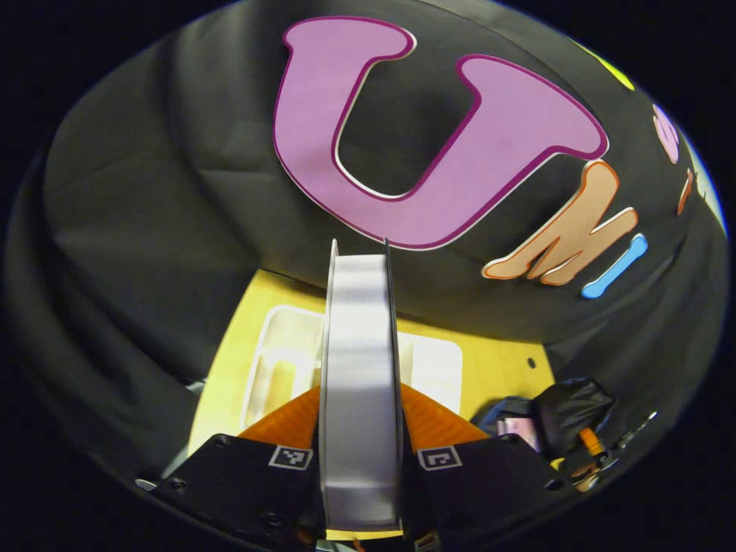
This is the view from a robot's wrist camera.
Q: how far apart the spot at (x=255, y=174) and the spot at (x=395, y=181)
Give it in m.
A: Approximately 0.18 m
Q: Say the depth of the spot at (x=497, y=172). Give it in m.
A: Approximately 0.15 m
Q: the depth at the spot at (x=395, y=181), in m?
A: Approximately 0.24 m
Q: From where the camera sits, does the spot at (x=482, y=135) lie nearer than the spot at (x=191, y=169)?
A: Yes
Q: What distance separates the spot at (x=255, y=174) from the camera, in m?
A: Approximately 0.27 m
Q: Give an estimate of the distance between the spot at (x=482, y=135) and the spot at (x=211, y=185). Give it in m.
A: Approximately 0.34 m
